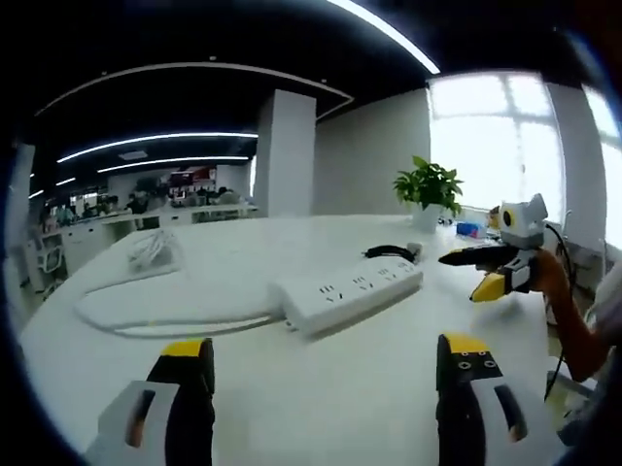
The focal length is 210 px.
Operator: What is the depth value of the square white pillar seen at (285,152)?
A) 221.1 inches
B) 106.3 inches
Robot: B
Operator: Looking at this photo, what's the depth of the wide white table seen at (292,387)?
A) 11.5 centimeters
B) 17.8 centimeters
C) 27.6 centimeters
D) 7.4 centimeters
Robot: A
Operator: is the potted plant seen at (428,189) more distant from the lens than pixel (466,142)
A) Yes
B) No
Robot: B
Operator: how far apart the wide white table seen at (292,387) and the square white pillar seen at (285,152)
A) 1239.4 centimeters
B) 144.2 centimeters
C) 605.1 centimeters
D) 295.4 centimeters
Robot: D
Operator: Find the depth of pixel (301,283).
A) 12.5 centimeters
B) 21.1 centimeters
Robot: B
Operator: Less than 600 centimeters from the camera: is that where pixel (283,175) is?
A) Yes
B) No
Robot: A
